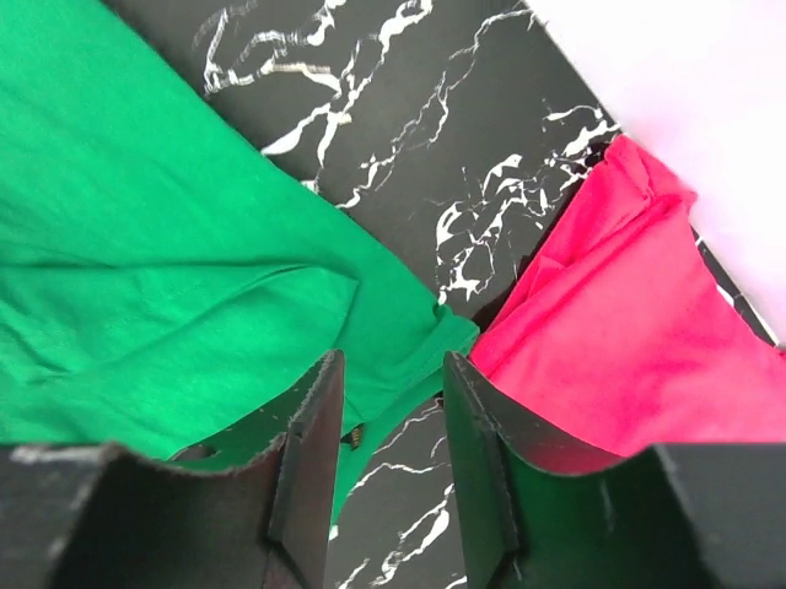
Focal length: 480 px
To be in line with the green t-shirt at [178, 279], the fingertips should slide 11 centimeters to the left.
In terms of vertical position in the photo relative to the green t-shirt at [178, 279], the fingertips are further down.
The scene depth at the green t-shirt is 24 centimeters.
